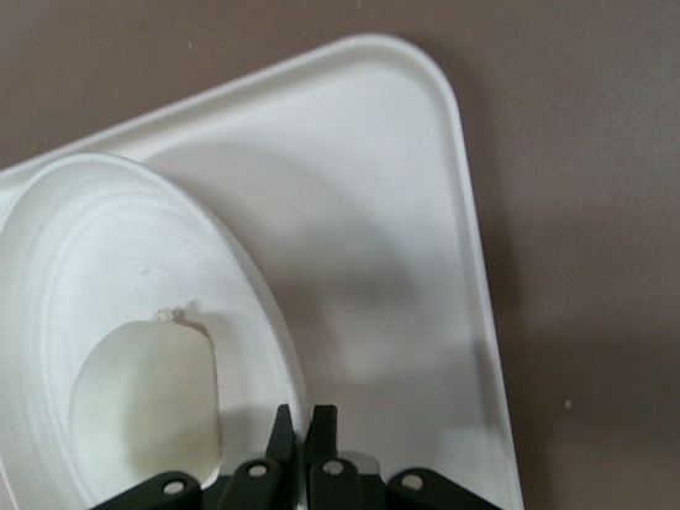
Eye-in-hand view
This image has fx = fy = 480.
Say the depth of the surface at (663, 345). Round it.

It's about 14 cm away.

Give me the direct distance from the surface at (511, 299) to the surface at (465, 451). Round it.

roughly 6 cm

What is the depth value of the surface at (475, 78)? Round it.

That's 16 cm.

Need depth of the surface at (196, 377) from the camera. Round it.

It's roughly 19 cm from the lens.

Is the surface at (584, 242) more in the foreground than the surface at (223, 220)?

Yes.

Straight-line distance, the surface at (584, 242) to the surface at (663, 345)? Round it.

That's roughly 4 cm.

